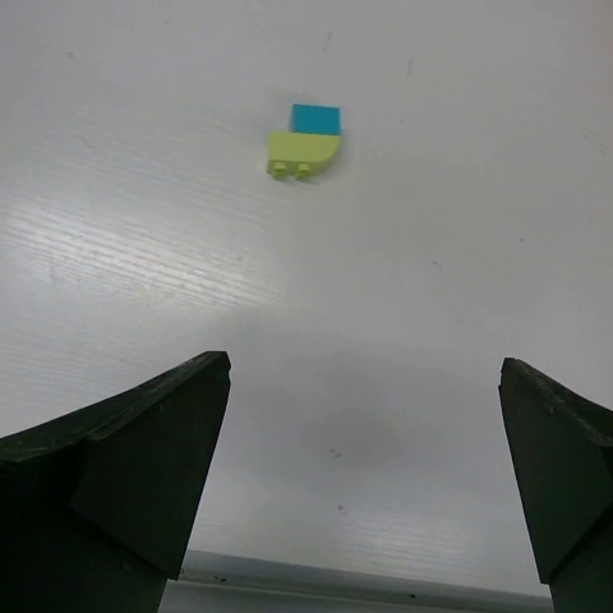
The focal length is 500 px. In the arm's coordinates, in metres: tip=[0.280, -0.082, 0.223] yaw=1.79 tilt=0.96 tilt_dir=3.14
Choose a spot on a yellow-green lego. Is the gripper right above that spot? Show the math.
Yellow-green lego: at (298, 153)
Going straight down, the gripper lands at: (282, 346)
Offset right in the image: about 0.004 m
Offset up in the image: about 0.127 m
Image right, in the arm's axes = (cos(yaw), sin(yaw)) = (cos(1.79), sin(1.79)) = (-0.217, 0.976)
Image up, in the arm's axes = (-sin(yaw), cos(yaw)) = (-0.976, -0.217)
Move = offset right * image right + offset up * image up = 0.004 * (-0.217, 0.976) + 0.127 * (-0.976, -0.217) = (-0.125, -0.024) m
Target = tip + move = (0.280, -0.082) + (-0.125, -0.024) = (0.155, -0.106) m
Distance to move = sqrt((-0.125)^2 + (-0.024)^2) = 0.127 m
Lined up (within 0.02 m)? 0.127 >= 0.02, so no
